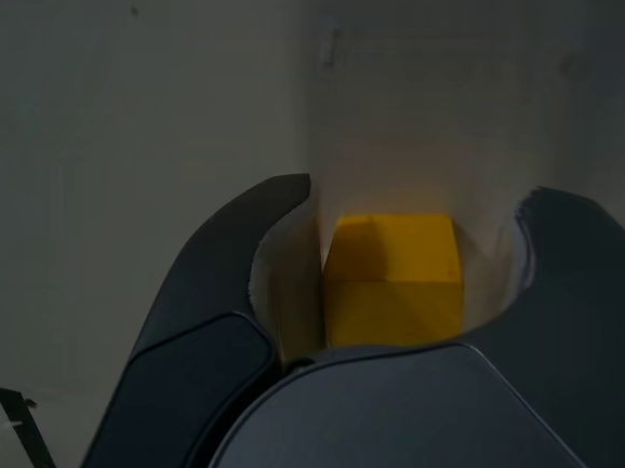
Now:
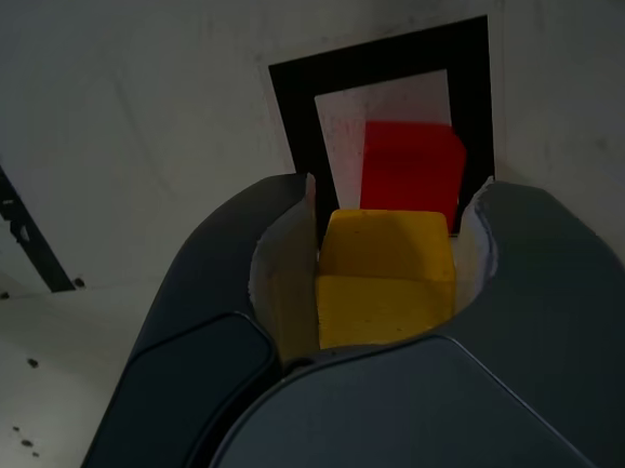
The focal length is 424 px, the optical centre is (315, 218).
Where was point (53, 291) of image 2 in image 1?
out of view
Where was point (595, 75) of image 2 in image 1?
out of view
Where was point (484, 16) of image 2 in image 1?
out of view
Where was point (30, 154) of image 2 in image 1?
[76, 455]
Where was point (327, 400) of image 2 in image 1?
on the gripper
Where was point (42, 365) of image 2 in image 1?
out of view
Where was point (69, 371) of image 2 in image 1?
out of view
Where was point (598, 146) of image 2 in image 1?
out of view
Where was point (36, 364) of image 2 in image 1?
out of view
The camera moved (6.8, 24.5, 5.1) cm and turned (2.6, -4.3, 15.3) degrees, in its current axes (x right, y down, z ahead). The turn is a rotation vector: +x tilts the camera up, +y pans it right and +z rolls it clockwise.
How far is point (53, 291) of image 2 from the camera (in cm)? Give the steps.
Same point in image 1: out of view, so can't triangulate
Depth ≈ 28.5 cm
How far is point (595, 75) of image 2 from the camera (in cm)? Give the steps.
Same point in image 1: out of view, so can't triangulate
Depth ≈ 18.1 cm
